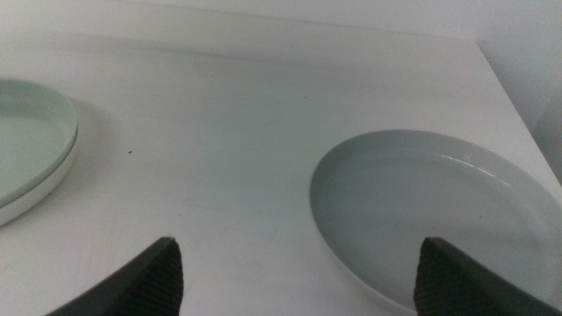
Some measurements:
Does the white bowl near (32, 197) appear on the left or right relative to the tool tip? Use a full sentence. To bring the tool in line with the white bowl near (32, 197), nudge it left.
Is the grey bowl near (439, 206) inside 10 cm of the manipulator's finger tips? Nope
Going 30 cm along the direction the fingers point: short of the white bowl near (32, 197) still? Nope
